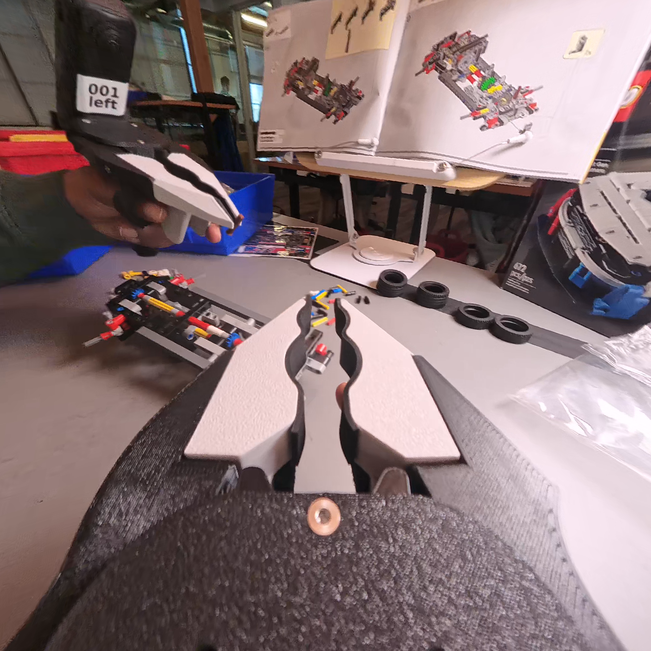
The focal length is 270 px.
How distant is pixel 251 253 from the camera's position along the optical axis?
521mm

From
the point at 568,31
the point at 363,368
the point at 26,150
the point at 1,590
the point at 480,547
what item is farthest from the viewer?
the point at 26,150

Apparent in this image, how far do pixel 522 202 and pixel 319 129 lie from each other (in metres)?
1.412

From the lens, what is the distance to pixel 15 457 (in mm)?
198

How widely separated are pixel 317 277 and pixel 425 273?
0.617 feet

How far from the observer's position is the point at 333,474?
19.5 cm

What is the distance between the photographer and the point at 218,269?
0.465 meters

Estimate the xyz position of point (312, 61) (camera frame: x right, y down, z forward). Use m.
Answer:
(-0.020, -0.397, 0.411)

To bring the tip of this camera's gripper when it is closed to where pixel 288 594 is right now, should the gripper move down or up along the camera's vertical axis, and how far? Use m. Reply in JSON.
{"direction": "down", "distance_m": 0.055}

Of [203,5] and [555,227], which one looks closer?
[555,227]

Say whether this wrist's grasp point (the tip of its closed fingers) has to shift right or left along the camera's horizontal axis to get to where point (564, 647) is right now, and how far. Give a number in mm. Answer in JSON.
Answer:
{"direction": "right", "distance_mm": 32}

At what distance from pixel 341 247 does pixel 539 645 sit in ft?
1.823

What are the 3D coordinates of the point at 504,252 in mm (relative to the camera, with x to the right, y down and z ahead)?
(1281, -522, 1960)

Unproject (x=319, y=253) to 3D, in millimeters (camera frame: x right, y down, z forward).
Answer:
(-12, -143, 538)

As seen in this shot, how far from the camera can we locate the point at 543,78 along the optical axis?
294 millimetres

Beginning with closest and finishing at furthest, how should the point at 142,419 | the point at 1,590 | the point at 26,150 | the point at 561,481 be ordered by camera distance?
the point at 1,590 < the point at 561,481 < the point at 142,419 < the point at 26,150

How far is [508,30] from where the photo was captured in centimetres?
30.0

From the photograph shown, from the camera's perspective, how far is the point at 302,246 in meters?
0.558

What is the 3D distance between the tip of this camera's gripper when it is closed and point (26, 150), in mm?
838

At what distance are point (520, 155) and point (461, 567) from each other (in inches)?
16.06

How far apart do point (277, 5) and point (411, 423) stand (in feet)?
19.622

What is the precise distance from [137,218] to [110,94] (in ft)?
0.361

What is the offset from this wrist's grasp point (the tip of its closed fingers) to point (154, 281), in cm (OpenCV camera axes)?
(-18.5, -3.3, 14.2)

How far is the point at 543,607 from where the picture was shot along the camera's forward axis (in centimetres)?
4.0

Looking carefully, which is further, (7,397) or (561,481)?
(7,397)

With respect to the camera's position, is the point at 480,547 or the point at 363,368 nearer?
the point at 480,547

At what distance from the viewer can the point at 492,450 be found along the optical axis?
6.5 centimetres
